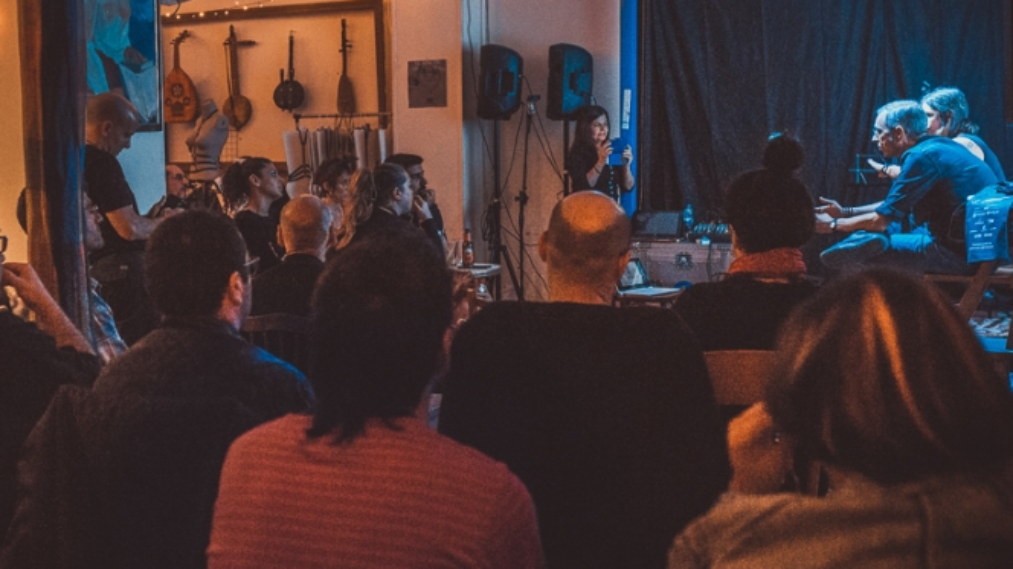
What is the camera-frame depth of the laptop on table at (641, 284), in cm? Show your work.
Edge pixels: (617, 286), (684, 286)
True span across the view ≈ 36.2 cm
Span in pixels = 684 - 617 = 67 px
Focal length ≈ 1110 px
Depth = focal length * true span / span in pixels = 1110 * 36.2 / 67 = 599.7 cm
